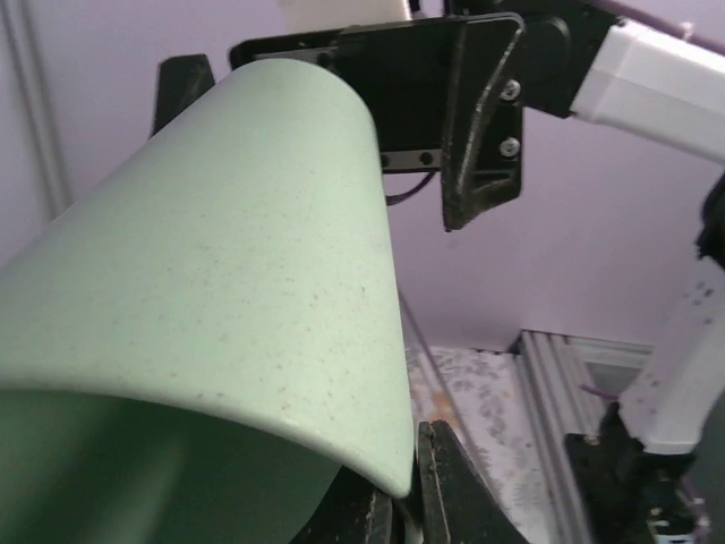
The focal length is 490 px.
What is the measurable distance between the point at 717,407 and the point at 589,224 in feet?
1.13

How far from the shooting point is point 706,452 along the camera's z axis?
0.64m

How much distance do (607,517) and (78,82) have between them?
0.82 m

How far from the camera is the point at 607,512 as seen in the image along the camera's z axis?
53.1 centimetres

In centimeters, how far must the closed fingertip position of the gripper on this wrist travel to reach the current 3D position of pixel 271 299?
4.6

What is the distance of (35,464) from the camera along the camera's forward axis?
96 mm

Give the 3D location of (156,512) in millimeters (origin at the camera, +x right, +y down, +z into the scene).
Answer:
(-46, 54, 113)

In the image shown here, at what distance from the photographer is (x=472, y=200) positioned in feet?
0.52

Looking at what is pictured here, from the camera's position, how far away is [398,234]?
733mm

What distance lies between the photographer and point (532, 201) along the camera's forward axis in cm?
69.2

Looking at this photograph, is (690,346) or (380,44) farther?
(690,346)

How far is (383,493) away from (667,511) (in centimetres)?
59.7

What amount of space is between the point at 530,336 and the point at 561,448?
22.2cm

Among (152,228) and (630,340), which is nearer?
(152,228)

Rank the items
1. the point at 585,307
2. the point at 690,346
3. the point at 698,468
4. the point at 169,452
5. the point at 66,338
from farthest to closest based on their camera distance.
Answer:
the point at 585,307 > the point at 698,468 > the point at 690,346 > the point at 169,452 > the point at 66,338

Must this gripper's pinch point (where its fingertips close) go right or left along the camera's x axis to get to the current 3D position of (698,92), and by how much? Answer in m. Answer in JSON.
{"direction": "right", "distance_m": 0.184}

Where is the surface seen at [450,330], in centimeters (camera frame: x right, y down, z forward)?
(15.1, 9.9, 82.9)

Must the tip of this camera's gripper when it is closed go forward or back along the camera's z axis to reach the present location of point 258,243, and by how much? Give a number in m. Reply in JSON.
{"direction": "back", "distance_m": 0.020}

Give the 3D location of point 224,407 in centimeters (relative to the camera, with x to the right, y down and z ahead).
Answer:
(-1.5, 1.4, 5.3)

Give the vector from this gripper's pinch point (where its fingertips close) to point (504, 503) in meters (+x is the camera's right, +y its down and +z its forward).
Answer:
(0.156, 0.233, 0.459)

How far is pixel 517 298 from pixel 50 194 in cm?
70.6

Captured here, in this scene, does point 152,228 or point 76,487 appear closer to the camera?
point 152,228

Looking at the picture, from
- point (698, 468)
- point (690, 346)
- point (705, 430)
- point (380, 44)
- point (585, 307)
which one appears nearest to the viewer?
point (380, 44)

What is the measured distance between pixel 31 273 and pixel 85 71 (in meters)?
0.69

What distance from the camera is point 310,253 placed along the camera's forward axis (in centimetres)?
7.9

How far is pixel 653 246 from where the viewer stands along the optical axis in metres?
0.72

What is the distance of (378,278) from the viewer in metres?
0.09
